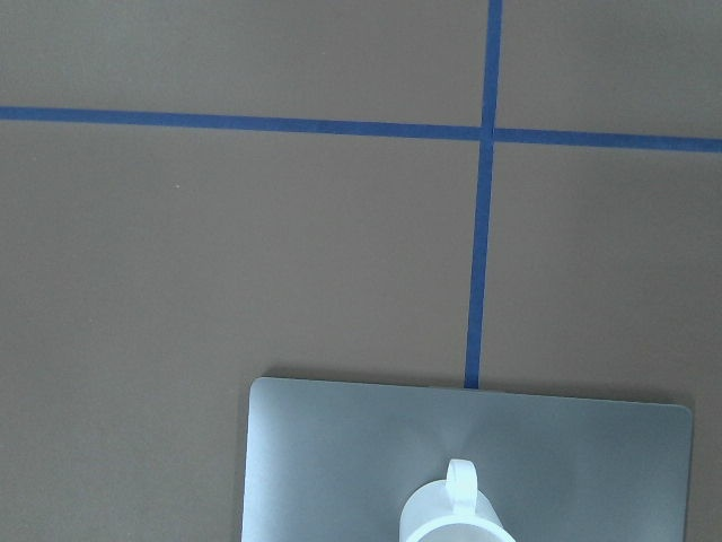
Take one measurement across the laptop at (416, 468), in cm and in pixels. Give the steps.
Physical span ≈ 30.8 cm
Opposite edges: (246, 458), (688, 485)
Span in the image = sqrt((688 - 246)^2 + (485 - 458)^2) = 443 px
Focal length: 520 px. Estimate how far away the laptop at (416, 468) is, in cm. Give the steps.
Distance = focal length * physical span / span in the image = 520 * 30.8 / 443 = 36.2 cm
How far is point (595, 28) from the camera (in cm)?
36.7
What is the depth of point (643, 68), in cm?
36.6
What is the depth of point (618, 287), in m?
0.369
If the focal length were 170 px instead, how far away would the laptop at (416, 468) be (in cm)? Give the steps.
Distance = focal length * physical span / span in the image = 170 * 30.8 / 443 = 11.8 cm
